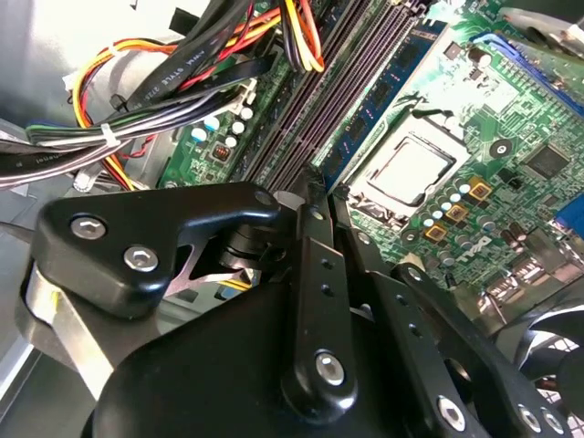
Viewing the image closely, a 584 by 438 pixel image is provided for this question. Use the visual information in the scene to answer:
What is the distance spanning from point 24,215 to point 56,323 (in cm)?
11.1

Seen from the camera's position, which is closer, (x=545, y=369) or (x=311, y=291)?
(x=311, y=291)

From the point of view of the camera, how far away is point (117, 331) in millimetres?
69

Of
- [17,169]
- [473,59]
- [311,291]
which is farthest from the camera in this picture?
[473,59]

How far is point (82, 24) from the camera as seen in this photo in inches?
7.06

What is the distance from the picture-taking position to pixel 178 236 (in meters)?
0.086

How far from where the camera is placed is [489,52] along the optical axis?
16.8cm

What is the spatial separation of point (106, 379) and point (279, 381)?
0.100 ft

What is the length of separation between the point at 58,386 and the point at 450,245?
253 millimetres

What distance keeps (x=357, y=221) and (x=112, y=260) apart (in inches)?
7.00

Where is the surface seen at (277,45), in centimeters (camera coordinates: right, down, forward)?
(-0.5, -7.1, 14.9)

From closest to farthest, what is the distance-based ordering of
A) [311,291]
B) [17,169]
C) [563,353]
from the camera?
[311,291]
[17,169]
[563,353]

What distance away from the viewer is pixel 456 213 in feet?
0.714

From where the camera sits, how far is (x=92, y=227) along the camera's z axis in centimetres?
7.4

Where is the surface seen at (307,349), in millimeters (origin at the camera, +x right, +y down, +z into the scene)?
(3, 24, 65)

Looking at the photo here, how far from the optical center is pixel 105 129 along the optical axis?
120 mm

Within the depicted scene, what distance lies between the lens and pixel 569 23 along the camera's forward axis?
0.344 feet

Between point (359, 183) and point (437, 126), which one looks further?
point (359, 183)

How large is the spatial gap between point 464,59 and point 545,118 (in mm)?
59

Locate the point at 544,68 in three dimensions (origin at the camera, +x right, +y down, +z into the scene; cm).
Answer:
(10.7, -6.2, 15.0)

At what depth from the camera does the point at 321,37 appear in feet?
0.512

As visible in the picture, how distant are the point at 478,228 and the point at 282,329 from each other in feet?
0.656

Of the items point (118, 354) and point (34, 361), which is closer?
point (118, 354)
